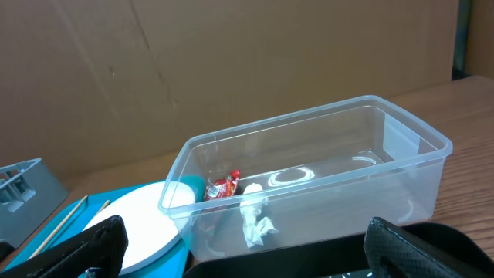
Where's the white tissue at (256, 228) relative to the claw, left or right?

Measured against the claw, the white tissue at (256, 228) lies right.

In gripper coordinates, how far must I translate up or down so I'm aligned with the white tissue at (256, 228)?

The up/down move of the end effector in its own frame that lines it up with the white tissue at (256, 228) is 14.4 cm down.

